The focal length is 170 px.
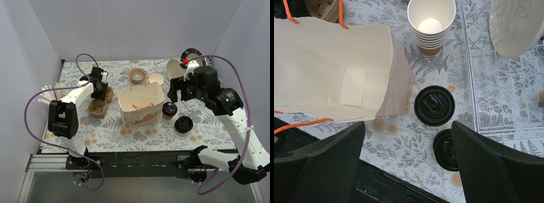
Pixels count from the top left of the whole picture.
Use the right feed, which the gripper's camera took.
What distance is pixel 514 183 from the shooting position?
0.197 feet

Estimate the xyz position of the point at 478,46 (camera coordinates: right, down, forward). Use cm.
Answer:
(18.8, -15.4, 44.9)

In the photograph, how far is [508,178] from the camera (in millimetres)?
63

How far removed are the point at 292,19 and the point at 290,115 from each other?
0.391 m

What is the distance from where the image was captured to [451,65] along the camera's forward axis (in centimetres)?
45.5

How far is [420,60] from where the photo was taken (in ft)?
1.531

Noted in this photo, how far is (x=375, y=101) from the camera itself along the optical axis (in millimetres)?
476

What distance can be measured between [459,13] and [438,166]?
42.7 cm

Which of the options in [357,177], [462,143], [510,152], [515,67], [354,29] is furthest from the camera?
[357,177]

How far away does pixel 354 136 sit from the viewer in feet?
0.398

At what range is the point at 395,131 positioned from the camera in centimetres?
46.3

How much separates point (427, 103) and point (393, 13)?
309 mm

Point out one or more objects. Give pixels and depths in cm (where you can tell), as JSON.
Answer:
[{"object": "bag", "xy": [332, 69]}, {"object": "loose black lid", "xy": [445, 148], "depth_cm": 38.7}, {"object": "wire dish rack", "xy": [501, 92]}]

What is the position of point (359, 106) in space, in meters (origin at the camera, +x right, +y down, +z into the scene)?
(-0.145, 0.009, 0.481)

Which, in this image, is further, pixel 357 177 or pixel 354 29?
pixel 357 177

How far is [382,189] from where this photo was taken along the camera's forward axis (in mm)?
458

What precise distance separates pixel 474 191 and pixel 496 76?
41.1 centimetres

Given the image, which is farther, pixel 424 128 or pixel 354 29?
pixel 424 128
